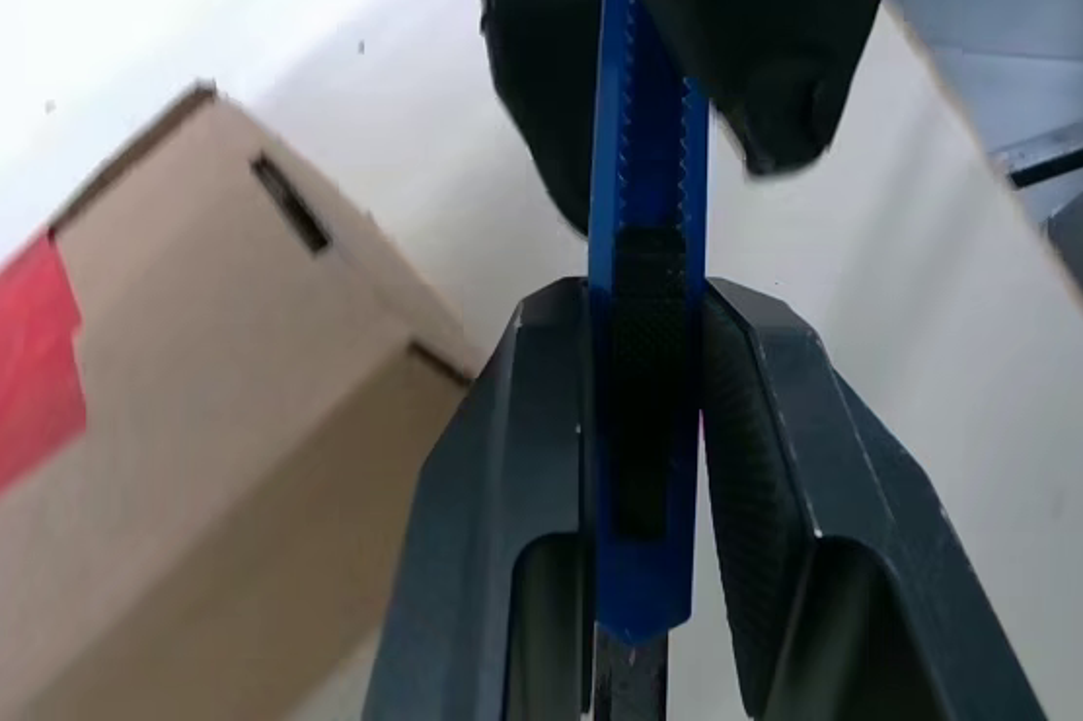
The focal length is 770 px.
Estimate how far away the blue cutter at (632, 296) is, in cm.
9.0
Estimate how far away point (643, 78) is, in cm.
9.5
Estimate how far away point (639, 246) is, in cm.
9.2
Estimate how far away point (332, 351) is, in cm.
11.8
